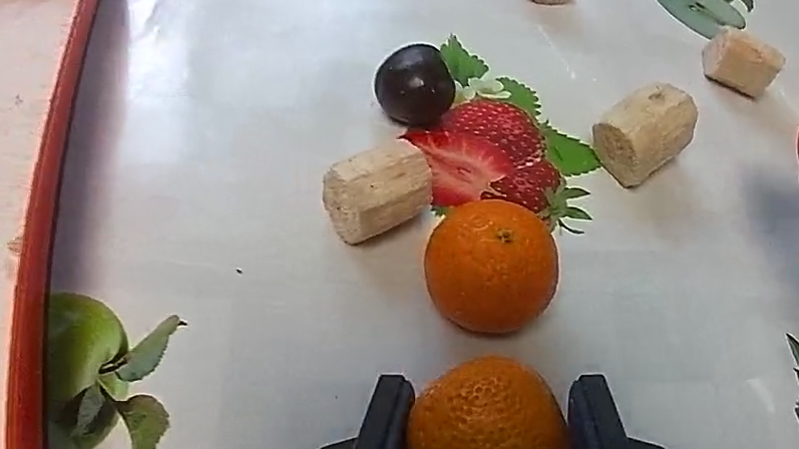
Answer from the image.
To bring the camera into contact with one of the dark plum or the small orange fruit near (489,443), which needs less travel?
the small orange fruit
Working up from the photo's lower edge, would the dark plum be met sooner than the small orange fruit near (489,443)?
no
